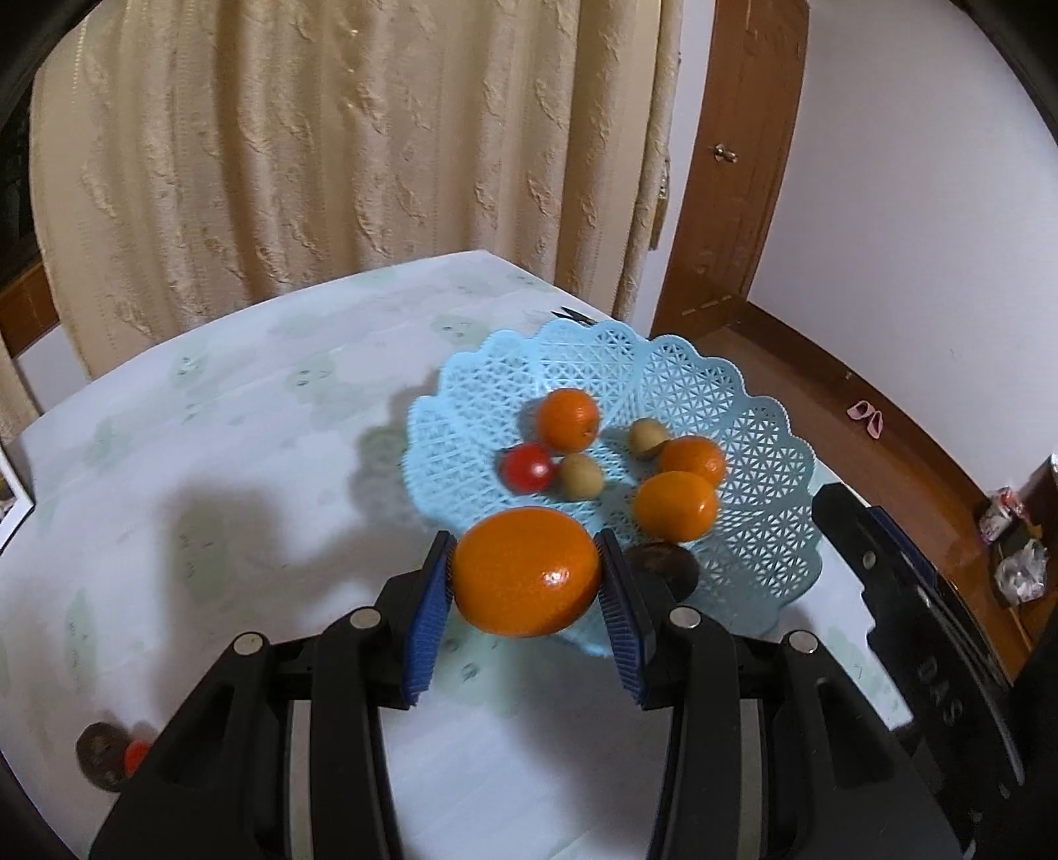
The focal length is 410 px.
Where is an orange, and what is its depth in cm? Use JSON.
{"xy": [527, 565], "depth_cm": 9.6}
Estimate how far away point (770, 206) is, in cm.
161.2
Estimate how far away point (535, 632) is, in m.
0.096
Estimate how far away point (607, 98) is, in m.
0.586
